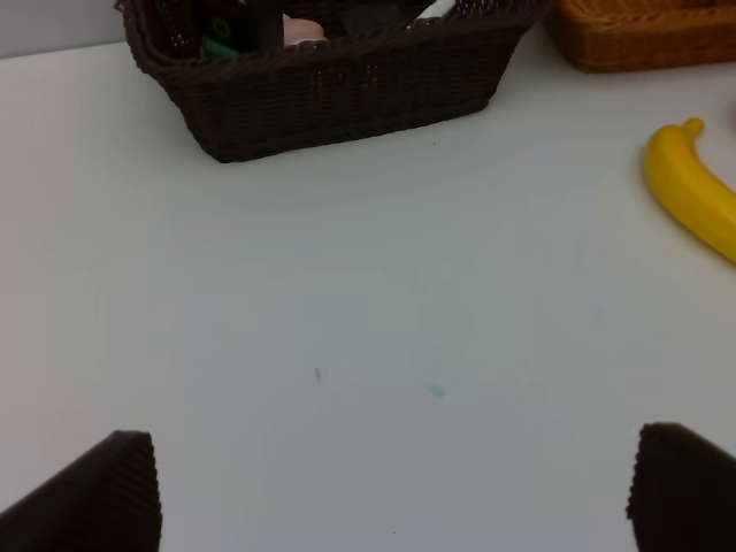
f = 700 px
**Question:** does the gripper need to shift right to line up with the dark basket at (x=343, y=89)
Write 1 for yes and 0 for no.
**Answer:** 0

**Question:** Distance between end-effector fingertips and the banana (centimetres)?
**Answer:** 37.4

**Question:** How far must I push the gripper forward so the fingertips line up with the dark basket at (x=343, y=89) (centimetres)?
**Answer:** 37.2

